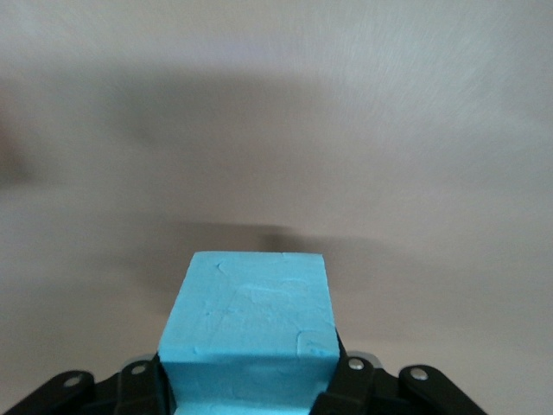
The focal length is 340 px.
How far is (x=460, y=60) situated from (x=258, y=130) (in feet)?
0.348

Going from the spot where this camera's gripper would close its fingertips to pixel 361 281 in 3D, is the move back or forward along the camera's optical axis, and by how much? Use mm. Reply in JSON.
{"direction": "forward", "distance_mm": 46}

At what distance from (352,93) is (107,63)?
12.8cm

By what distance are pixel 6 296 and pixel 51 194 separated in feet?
0.297

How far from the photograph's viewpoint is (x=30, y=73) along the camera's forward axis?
177 mm

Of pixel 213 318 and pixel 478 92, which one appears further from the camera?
pixel 478 92

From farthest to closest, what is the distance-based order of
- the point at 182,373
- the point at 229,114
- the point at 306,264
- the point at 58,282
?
1. the point at 58,282
2. the point at 229,114
3. the point at 306,264
4. the point at 182,373

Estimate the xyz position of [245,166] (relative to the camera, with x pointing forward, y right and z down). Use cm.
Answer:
(18.8, -1.8, -2.4)

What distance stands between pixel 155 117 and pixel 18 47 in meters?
0.077

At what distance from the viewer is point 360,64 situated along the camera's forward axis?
6.55 inches

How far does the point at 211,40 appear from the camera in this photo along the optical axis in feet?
0.545

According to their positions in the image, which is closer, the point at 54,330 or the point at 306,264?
the point at 306,264

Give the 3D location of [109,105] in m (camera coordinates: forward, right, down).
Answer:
(0.180, -0.092, -0.056)

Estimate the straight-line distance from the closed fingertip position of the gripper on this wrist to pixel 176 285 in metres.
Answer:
0.079

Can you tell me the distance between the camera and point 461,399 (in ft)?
0.308

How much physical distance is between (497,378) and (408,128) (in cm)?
18.9

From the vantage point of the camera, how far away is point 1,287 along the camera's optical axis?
0.748ft

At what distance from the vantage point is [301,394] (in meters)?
0.115

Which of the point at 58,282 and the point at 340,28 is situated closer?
the point at 340,28

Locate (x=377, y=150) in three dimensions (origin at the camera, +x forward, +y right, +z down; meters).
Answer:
(0.181, 0.053, -0.031)

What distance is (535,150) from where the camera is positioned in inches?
6.92

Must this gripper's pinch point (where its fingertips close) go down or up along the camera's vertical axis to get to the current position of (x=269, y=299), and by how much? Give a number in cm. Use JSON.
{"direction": "up", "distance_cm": 2.4}

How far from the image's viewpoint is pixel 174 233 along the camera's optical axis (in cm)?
20.6

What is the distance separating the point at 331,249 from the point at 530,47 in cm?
14.2

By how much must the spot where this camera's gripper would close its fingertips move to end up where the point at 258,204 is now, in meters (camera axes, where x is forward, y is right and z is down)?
(0.032, -0.001, -0.062)

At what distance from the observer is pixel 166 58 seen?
171 mm

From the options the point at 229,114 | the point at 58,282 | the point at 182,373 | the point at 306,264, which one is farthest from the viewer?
the point at 58,282
